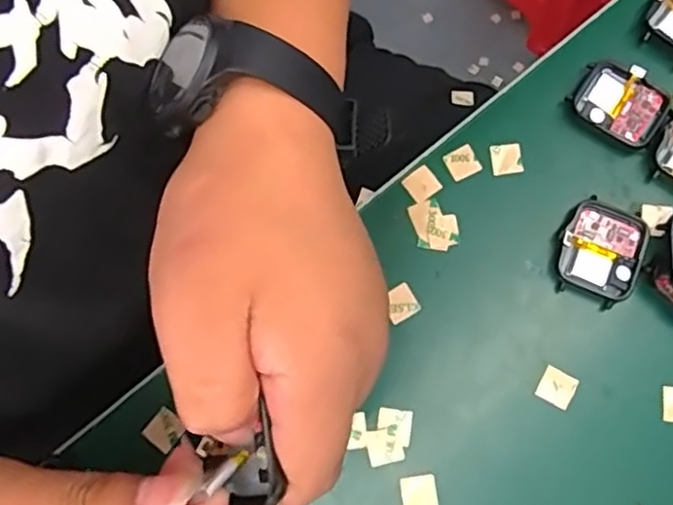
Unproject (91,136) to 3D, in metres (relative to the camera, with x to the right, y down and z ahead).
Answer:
(-0.088, -0.043, 0.243)

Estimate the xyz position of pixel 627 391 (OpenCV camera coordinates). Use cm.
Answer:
(13.7, 6.5, 30.0)

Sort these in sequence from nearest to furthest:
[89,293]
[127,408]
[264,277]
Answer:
[264,277]
[89,293]
[127,408]

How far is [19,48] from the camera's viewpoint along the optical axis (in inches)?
7.75

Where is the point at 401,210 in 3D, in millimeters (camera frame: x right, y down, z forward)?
(33, -22, 325)

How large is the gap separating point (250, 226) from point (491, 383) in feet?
0.520

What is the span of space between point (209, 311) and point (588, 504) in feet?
0.665

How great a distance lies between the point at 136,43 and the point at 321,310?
0.374 feet

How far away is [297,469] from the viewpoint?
0.214m

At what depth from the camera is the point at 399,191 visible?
0.327m

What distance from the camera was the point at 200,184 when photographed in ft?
0.695

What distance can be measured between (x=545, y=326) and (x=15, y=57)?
0.243 m

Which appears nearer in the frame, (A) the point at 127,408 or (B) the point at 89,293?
(B) the point at 89,293

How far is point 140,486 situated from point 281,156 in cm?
11.3

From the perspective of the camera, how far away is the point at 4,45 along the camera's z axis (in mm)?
193

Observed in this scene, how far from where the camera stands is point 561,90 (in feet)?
1.060

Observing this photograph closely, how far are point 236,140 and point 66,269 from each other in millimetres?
102

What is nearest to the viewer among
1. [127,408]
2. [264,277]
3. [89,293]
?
[264,277]

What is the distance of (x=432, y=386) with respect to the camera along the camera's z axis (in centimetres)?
30.9

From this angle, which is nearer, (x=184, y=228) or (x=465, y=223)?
(x=184, y=228)

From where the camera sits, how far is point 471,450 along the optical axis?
0.995ft

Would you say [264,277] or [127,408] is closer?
[264,277]

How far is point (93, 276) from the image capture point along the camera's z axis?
0.285 metres
